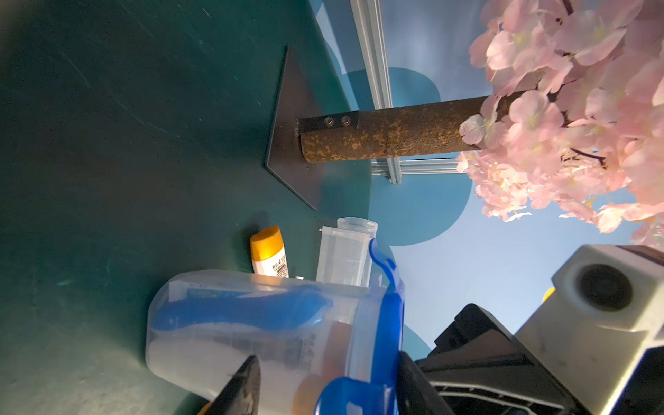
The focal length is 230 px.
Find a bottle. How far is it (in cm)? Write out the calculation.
Position in the image: (266, 242)
Edges: (251, 256), (284, 251)
Size in pixels = √((284 - 251)² + (256 - 251)²) = 33 px
True size ≈ 3.3 cm
Depth = focal length × true size / size in pixels = 230 × 3.3 / 33 = 23.0 cm
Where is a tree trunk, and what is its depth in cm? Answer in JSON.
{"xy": [418, 130], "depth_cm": 24.1}
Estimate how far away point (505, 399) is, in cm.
12.2
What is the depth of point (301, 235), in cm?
32.0
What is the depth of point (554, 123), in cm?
17.8
